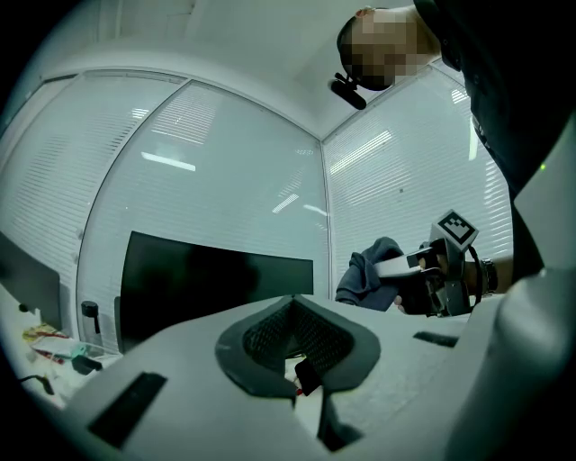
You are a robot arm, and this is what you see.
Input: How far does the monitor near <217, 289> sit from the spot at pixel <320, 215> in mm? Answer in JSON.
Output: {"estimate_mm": 782}
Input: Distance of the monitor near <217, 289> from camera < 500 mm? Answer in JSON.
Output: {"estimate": true}
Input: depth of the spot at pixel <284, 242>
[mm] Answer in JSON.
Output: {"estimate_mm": 725}
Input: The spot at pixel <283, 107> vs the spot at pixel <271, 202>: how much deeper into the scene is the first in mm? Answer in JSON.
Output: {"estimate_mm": 267}
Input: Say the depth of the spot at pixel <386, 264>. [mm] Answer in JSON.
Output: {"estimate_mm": 180}
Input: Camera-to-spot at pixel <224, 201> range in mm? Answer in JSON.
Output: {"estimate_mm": 593}
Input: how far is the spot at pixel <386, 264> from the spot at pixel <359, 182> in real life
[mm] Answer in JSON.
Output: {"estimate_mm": 797}
